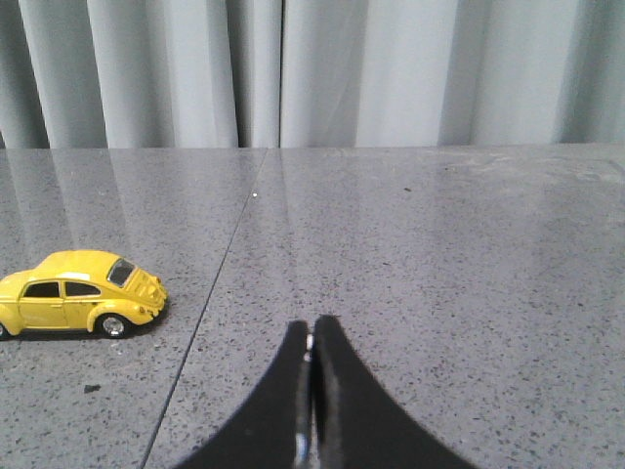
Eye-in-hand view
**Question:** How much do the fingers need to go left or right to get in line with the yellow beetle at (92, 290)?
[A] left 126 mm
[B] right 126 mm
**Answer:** A

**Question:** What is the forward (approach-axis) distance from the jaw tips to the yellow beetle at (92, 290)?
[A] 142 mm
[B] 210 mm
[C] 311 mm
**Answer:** A

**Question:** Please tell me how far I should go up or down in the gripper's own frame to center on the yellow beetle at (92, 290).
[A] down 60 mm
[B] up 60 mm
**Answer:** A

